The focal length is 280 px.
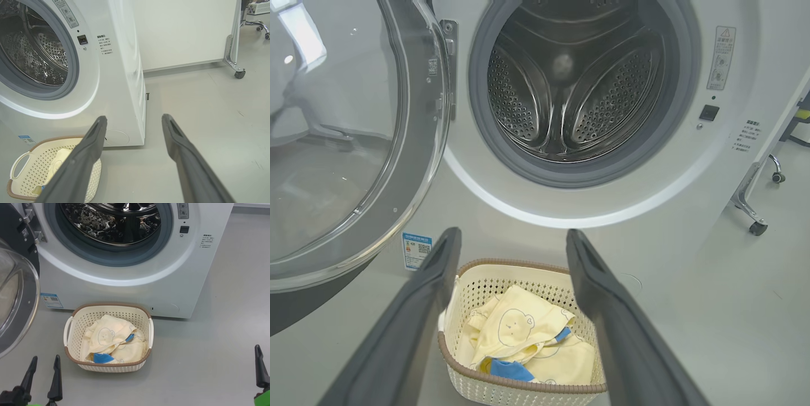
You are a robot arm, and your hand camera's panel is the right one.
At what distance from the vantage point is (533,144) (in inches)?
18.45

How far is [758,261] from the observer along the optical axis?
0.95m

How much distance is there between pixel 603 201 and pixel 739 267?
66.8 centimetres

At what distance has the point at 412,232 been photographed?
0.53 meters

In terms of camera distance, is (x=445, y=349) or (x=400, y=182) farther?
(x=445, y=349)

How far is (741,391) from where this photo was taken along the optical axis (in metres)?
0.56

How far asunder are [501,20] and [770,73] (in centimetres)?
35.4

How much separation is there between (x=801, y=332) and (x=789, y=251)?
41.8 cm

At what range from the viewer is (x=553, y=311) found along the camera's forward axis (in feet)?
1.67

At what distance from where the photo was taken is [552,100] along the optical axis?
445 millimetres

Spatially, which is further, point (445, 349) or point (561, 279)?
point (561, 279)

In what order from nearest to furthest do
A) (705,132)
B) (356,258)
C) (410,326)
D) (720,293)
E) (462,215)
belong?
(410,326) < (356,258) < (705,132) < (462,215) < (720,293)

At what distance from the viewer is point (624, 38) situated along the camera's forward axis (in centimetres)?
38.5

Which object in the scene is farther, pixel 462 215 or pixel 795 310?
pixel 795 310

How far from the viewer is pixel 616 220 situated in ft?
1.65

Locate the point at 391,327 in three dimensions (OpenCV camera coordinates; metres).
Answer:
(-0.037, 0.031, 0.065)

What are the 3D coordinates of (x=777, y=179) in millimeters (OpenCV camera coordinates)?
(1312, -134, 1636)

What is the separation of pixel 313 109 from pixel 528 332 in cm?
43.7

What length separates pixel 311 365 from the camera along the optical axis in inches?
16.53

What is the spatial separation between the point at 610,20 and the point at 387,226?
37.6 cm

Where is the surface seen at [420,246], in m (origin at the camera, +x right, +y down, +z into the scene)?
(-0.247, 0.091, 0.553)

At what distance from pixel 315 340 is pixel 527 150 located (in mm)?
505

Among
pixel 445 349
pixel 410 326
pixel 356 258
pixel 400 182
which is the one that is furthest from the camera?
pixel 445 349
